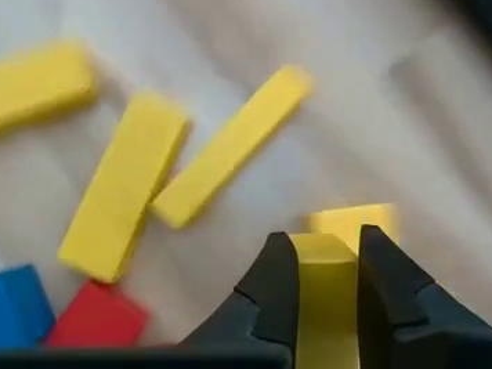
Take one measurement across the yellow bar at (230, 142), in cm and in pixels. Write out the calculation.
Real span: about 1.5 cm
Opposite edges: (219, 132), (246, 157)
Span in the image = sqrt((246 - 219)^2 + (157 - 132)^2) = 37 px
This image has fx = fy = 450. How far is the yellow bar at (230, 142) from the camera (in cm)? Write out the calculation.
Depth = focal length * real span / span in the image = 450 * 1.5 / 37 = 18.2 cm
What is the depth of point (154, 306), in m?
0.19
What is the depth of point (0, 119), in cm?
18.0
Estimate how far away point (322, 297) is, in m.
0.09
